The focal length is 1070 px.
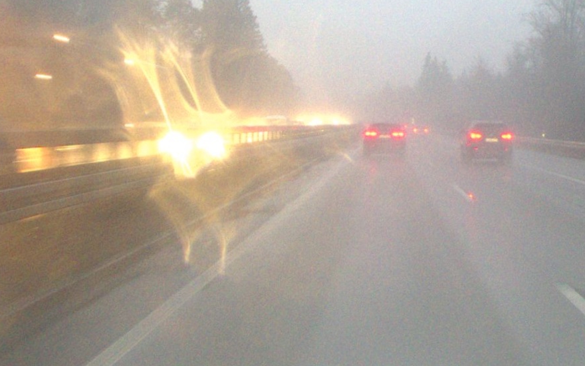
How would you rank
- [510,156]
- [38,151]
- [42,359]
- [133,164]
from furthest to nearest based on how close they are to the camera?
[510,156], [133,164], [38,151], [42,359]

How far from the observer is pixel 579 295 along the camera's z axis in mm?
9829

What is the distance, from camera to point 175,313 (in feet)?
29.1

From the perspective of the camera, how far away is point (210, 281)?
34.8 feet

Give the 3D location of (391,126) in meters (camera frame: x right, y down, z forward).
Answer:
(4.24, -2.33, 45.92)

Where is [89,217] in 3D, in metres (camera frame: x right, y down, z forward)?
(-2.68, 0.43, 14.76)

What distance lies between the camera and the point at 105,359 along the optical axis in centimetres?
722

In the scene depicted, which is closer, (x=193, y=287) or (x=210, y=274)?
(x=193, y=287)

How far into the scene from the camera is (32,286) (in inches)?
360

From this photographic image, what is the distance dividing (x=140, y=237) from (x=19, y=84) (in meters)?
23.9

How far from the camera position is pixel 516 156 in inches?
1620

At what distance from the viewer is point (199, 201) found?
18051 millimetres

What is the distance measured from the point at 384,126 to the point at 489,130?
5982 mm

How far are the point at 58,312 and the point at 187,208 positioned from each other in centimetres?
727

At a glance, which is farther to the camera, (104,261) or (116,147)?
(116,147)

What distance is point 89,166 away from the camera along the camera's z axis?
1460 cm

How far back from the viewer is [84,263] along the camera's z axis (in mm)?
10219

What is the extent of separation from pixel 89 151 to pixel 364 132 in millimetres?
31901

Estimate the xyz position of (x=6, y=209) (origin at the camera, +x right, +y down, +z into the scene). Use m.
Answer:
(-2.60, 0.22, 10.23)

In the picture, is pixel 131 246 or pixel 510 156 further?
pixel 510 156

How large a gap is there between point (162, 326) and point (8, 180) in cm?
301

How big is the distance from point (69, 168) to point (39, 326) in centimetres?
427

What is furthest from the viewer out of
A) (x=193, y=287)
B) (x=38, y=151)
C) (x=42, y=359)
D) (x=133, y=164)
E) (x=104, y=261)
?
(x=133, y=164)
